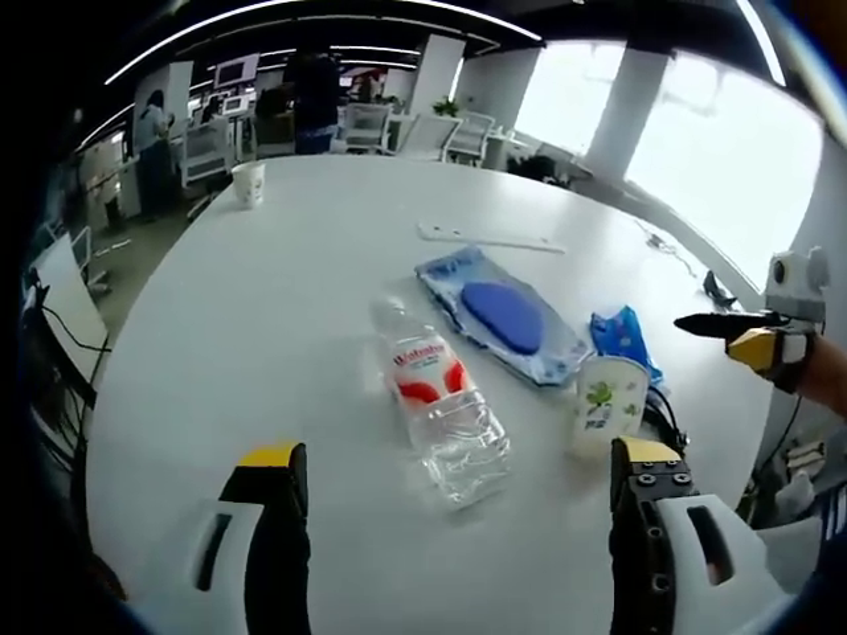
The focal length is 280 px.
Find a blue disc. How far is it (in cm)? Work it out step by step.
Pixel: (503, 315)
Edges: (471, 282), (540, 344)
Apparent size = √((540 - 471)² + (344 - 282)²) = 93 px
Physical size ≈ 10.9 cm
Distance = focal length · physical size / apparent size = 280 · 10.9 / 93 = 32.8 cm
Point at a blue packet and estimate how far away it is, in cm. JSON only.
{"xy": [624, 335], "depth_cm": 32.8}
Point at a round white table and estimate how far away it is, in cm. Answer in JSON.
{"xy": [265, 344], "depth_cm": 22.1}
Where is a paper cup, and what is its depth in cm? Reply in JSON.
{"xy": [246, 183], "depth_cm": 36.1}
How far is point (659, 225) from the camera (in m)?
1.799
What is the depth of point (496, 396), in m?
0.245
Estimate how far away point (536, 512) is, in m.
0.172
